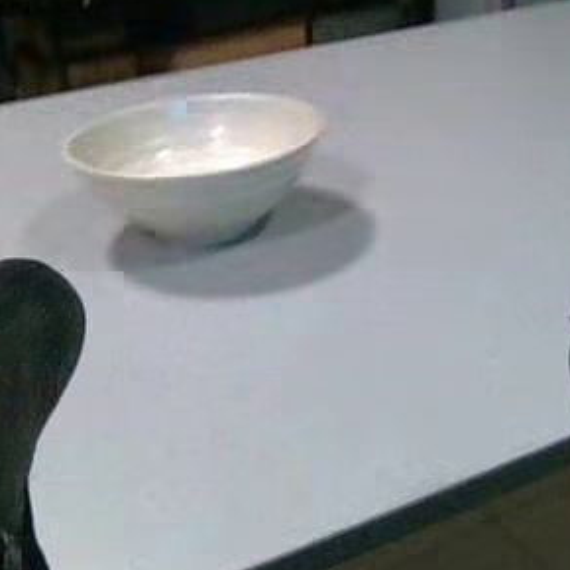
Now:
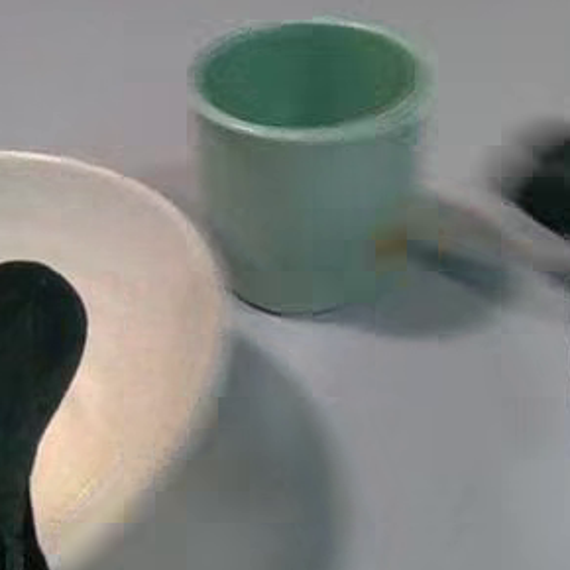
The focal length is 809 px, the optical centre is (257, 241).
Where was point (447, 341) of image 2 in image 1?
[506, 197]
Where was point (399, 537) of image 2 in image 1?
[449, 250]
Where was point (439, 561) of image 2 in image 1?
[466, 257]
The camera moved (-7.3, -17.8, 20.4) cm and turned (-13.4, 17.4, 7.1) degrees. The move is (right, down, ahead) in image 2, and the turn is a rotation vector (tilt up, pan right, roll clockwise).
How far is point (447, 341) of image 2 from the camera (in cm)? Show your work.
Same point in image 1: (506, 197)
Lens distortion: small
With the camera's turn undone = (506, 197) rotated by (13.4, -17.4, -7.1) degrees = (238, -9)
Parallax in y = -9 − 341 = -350 px
Pixels from centre = -9 − 241 = -250 px
Depth = (focal length × move down − pixels from centre × move ahead) / parallax = (809 × (-17.8) − (-250) × 20.4) / (-350) = (-14400.2 − (-5100)) / (-350) = -9300.2 / (-350) = 26.6 cm
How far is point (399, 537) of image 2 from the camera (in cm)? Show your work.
Same point in image 1: (449, 250)
Lens distortion: small
With the camera's turn undone = (449, 250) rotated by (13.4, -17.4, -7.1) degrees = (189, 50)
Parallax in y = 50 − 537 = -487 px
Pixels from centre = 50 − 241 = -191 px
Depth = (focal length × move down − pixels from centre × move ahead) / parallax = (809 × (-17.8) − (-191) × 20.4) / (-487) = (-14400.2 − (-3896.4)) / (-487) = -10503.8 / (-487) = 21.6 cm
